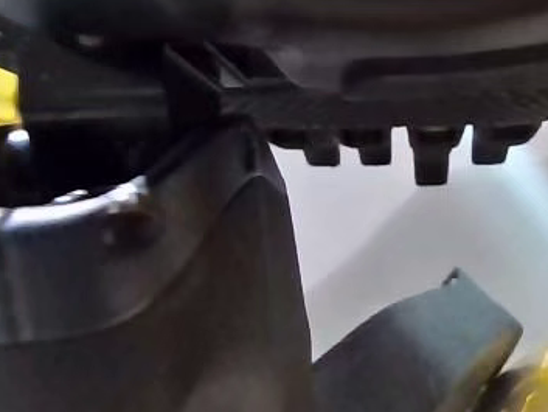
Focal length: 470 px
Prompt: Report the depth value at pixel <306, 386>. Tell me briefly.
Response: 85 millimeters, roughly.

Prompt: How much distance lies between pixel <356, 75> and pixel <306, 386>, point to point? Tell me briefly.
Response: Somewhere around 56 millimeters.

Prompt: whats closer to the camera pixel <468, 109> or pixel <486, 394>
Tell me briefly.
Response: Pixel <468, 109>.

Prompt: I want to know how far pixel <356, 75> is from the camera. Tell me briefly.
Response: Somewhere near 60 millimeters.

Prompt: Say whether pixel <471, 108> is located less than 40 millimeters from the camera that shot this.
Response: no

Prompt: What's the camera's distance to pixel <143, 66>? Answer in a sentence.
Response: It's 63 millimeters away.

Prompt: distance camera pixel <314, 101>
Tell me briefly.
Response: Approximately 77 millimeters.

